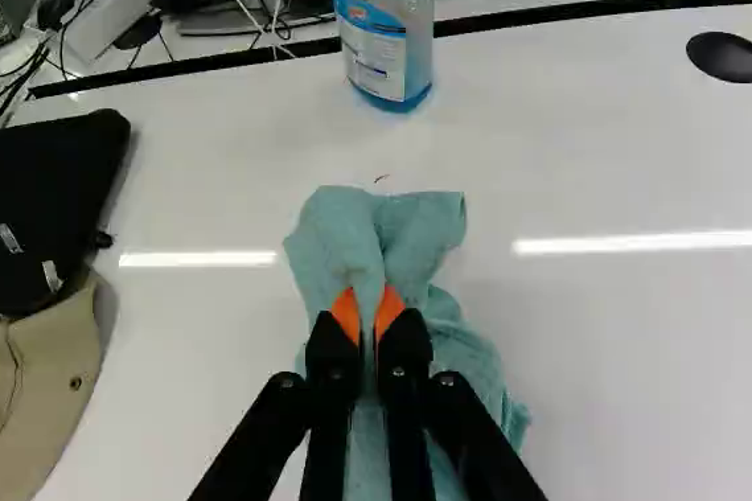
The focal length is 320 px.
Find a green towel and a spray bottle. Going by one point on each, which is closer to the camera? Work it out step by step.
Green towel: at (414, 224), depth ≈ 16.3 cm
Spray bottle: at (383, 35), depth ≈ 30.3 cm
Comparison: 16.3 < 30.3
Answer: green towel
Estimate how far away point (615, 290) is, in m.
0.270
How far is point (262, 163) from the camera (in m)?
0.385
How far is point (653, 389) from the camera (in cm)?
23.6
